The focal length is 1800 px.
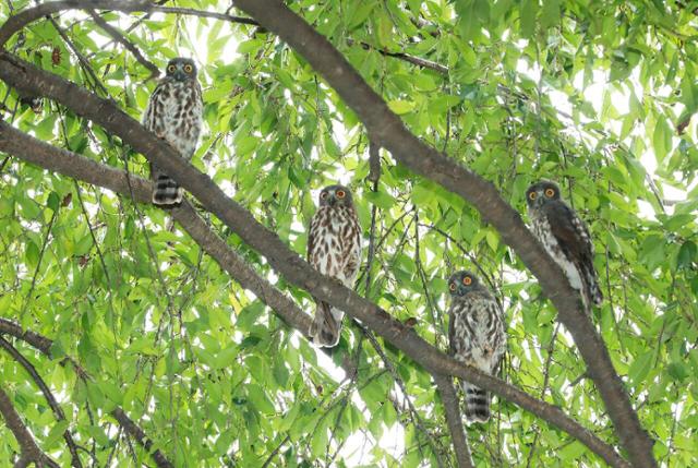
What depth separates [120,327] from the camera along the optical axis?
9711mm

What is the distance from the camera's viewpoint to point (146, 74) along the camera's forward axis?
8.59m

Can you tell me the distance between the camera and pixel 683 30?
7.56 m

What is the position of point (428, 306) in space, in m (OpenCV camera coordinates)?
(0.40, 0.36, 9.09)

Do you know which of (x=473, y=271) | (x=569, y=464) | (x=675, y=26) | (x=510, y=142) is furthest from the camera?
(x=473, y=271)

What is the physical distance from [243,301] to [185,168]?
3629 millimetres

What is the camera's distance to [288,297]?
840cm

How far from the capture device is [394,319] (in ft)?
24.0

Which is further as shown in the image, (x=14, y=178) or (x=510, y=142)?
(x=14, y=178)

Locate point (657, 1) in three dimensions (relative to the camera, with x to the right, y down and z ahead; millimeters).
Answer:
(1022, -771, 5984)

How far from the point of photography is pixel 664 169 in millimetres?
9484

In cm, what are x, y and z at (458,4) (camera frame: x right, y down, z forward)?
(36, -75, 587)

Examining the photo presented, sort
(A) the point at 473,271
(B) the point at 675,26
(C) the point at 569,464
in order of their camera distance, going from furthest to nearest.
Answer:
(A) the point at 473,271 → (C) the point at 569,464 → (B) the point at 675,26

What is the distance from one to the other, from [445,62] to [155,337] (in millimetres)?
2216

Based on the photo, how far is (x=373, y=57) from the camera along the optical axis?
21.5 ft

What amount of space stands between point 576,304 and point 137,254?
7.89ft

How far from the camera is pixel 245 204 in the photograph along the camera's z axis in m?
9.12

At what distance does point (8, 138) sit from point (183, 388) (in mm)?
2241

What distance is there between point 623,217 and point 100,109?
2325 mm

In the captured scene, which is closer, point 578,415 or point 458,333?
point 578,415

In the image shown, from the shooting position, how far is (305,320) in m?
8.27

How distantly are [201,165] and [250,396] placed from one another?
6.63 feet
